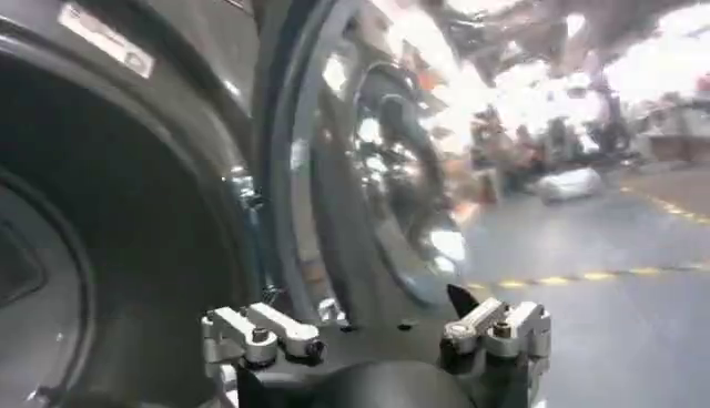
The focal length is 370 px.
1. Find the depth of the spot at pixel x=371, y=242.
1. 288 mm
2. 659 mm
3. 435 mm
2
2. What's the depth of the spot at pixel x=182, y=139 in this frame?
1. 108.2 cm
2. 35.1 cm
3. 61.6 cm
2
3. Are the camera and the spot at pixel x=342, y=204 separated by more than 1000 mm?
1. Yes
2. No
2
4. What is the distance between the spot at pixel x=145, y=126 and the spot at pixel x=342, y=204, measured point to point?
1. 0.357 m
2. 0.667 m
1
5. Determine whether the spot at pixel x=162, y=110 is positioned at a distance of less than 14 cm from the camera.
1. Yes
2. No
2
